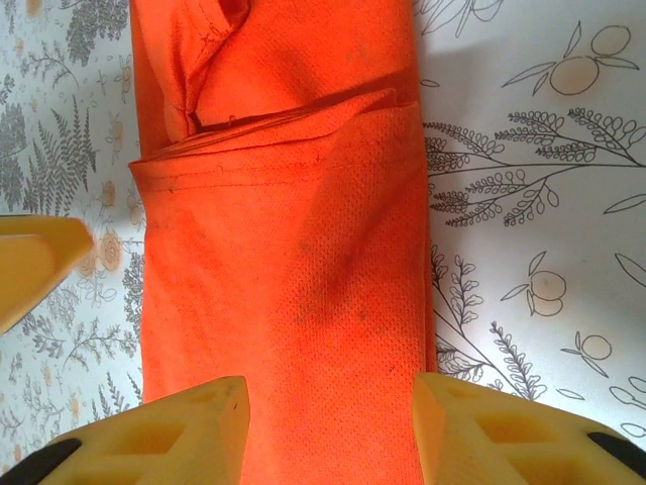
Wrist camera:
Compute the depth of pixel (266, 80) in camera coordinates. Approx. 0.159 m
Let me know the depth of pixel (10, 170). Approx. 0.393 m
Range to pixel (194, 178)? Approx. 0.176 m
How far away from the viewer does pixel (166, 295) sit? Approx. 0.198 m
